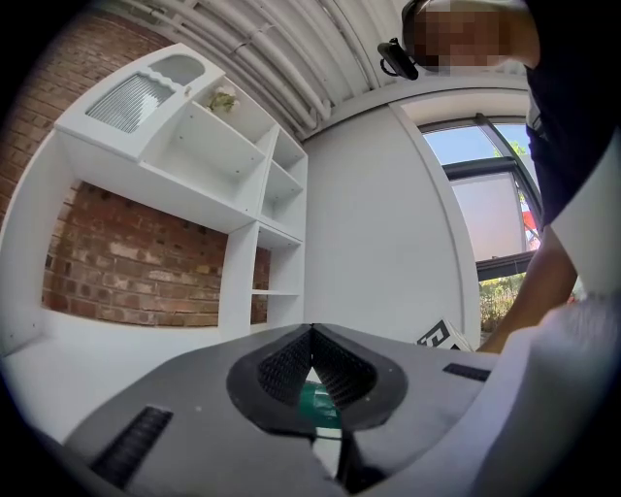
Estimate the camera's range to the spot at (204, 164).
57.3 cm
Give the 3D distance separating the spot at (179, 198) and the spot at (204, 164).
34.0 cm
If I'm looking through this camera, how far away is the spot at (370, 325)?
76.8 cm
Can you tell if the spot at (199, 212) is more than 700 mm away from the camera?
nope
